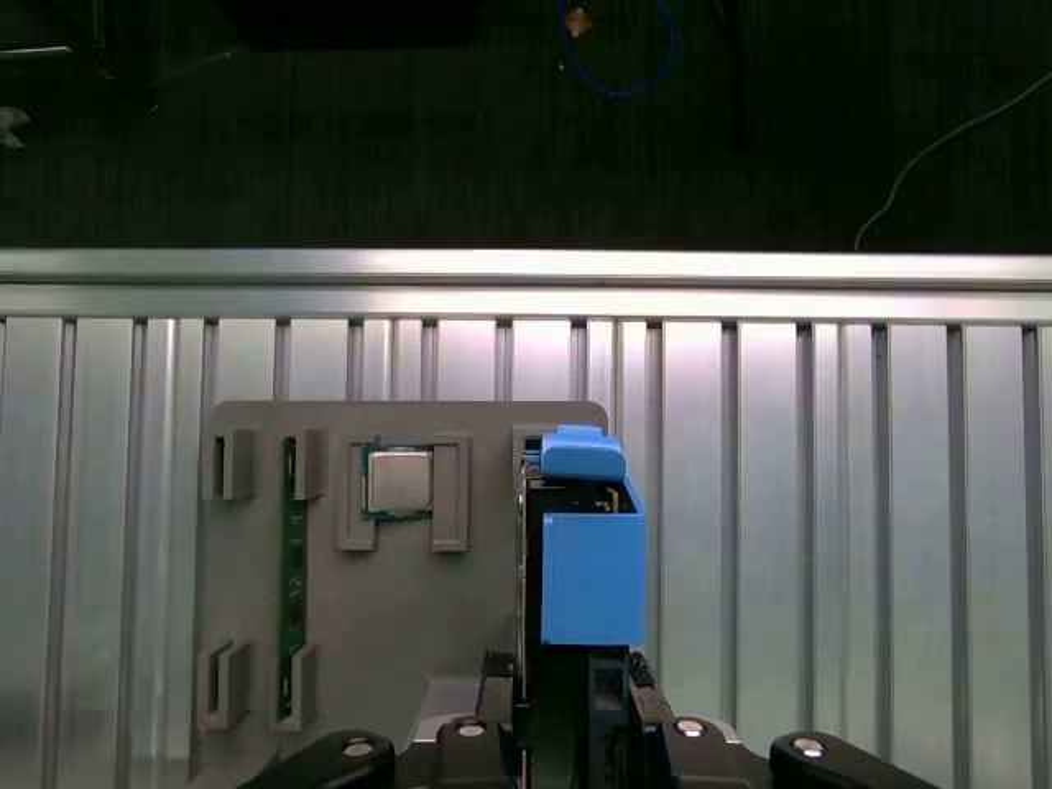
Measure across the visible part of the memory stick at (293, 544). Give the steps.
True span ≈ 13.3 cm
Endpoints: (290, 714), (296, 443)
Span in pixels = √((296 − 290)² + (714 − 443)²) = 271 px
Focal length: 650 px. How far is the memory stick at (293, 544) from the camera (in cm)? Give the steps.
Depth = focal length × true span / span in pixels = 650 × 13.3 / 271 = 31.9 cm
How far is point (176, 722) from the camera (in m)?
0.339
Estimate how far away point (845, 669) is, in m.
0.335
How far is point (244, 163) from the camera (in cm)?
118.3
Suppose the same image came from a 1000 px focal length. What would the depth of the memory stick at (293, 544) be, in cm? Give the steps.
Depth = focal length × true span / span in pixels = 1000 × 13.3 / 271 = 49.1 cm
